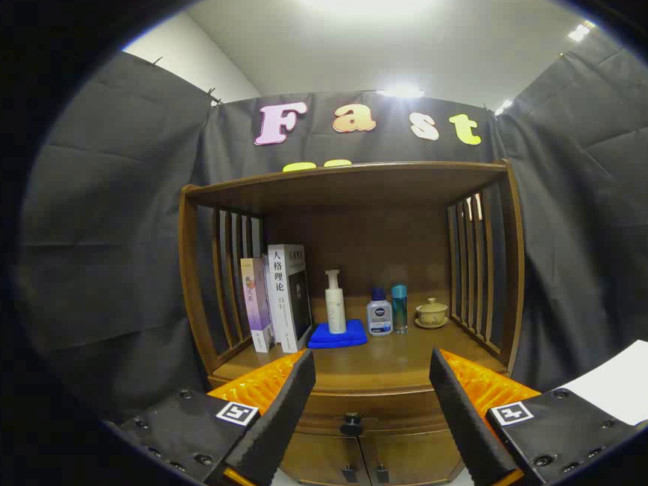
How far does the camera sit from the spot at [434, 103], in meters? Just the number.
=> 1.149
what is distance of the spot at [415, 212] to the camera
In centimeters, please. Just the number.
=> 65.4
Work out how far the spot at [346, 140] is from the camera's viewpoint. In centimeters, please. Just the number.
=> 113.4
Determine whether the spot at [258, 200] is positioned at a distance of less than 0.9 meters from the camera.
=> yes
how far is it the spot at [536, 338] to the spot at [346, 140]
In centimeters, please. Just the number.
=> 145.6
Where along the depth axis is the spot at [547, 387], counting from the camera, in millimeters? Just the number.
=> 545
